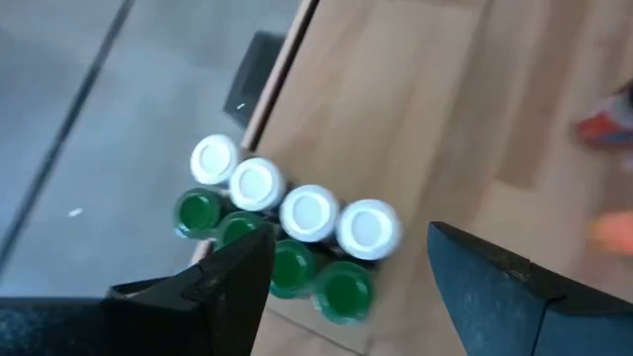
In which direction and by how much should the end effector translate sideways to align with the white lid located at 370,225?
A. left 2.7 cm B. right 2.7 cm
Answer: B
left or right of the jaws: the white-topped jar located at 258,183
A. left B. right
Answer: A
Project the fingertip-to-white-topped jar located at 258,183 vector onto the approach axis: how long is it?
A. 7.7 cm B. 4.1 cm C. 14.7 cm D. 27.9 cm
Answer: C
